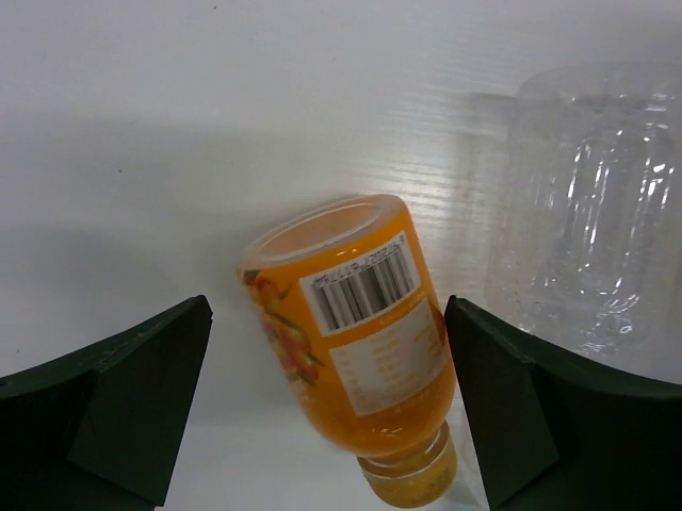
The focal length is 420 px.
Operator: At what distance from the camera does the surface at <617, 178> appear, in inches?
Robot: 7.5 in
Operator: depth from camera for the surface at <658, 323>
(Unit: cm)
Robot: 20.2 cm
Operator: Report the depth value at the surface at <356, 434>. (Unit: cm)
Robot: 13.6 cm
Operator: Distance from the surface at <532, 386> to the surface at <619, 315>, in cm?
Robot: 15.1 cm
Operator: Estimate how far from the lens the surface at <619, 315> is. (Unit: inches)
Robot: 7.9 in
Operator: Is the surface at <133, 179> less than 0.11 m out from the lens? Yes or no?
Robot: no
